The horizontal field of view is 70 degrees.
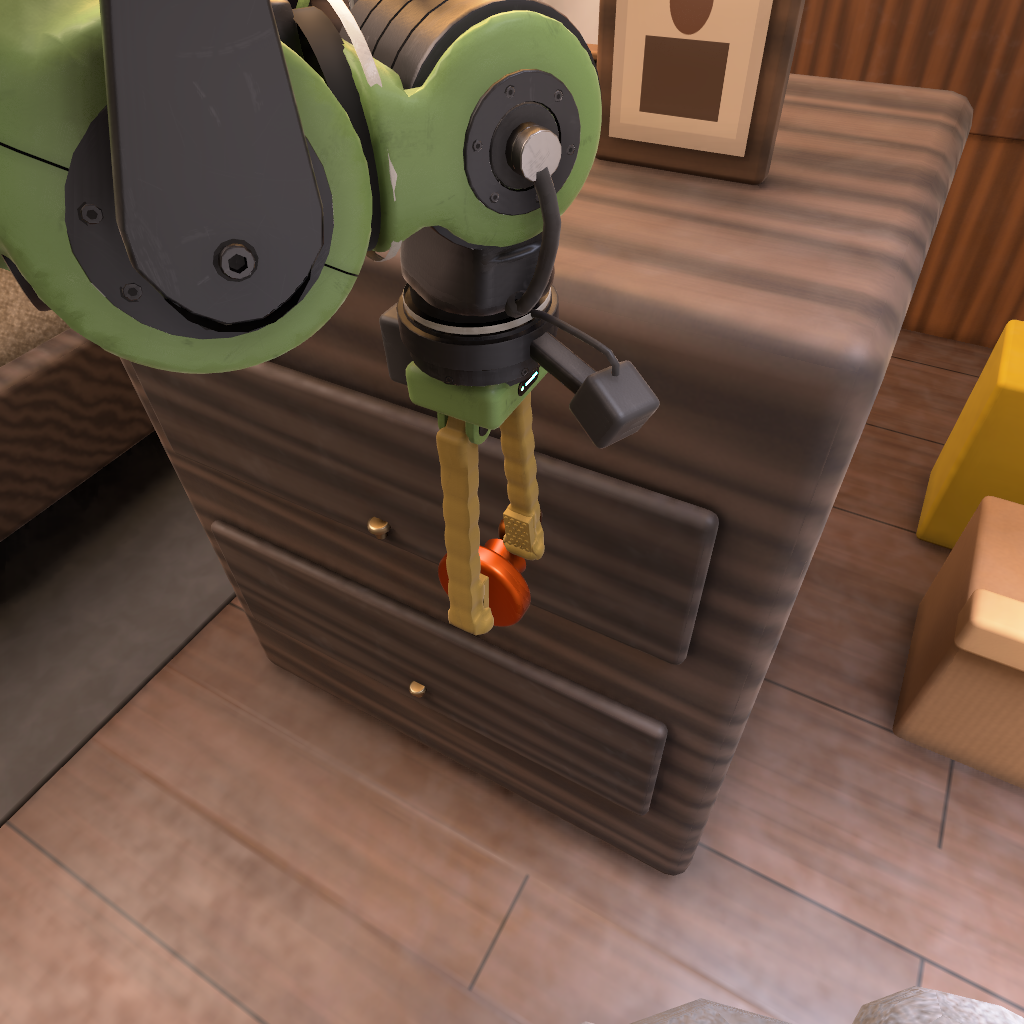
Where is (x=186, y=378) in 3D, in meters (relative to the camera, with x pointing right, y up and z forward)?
(-0.300, 0.123, 0.670)

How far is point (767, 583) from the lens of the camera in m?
0.49

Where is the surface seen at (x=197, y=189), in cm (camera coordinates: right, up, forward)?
(-7.3, 7.5, 16.9)

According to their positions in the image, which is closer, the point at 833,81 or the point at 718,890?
the point at 833,81

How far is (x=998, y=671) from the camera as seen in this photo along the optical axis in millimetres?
869

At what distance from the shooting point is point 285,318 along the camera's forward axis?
229 millimetres

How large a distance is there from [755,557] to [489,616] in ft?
0.62

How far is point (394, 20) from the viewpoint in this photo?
22.8cm

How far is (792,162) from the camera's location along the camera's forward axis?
0.54 m

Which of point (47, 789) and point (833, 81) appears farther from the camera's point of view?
point (47, 789)

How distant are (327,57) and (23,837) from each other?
1.13 metres

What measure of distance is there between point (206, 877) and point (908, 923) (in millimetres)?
867

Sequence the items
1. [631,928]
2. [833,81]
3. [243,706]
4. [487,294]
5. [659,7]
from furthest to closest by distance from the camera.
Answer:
[243,706] → [631,928] → [833,81] → [659,7] → [487,294]

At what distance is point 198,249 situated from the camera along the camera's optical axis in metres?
0.18

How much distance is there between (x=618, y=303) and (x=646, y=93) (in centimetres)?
18.8

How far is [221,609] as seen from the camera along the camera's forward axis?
1230 mm

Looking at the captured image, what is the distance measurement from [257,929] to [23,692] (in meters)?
0.55

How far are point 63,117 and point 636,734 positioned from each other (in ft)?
2.08

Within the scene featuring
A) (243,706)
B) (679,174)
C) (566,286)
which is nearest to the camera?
(566,286)

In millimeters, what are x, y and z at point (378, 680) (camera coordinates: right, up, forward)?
(-168, -213, 917)

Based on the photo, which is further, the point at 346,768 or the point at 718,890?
the point at 346,768

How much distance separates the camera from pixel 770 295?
40.4cm

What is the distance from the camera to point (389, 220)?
9.01 inches
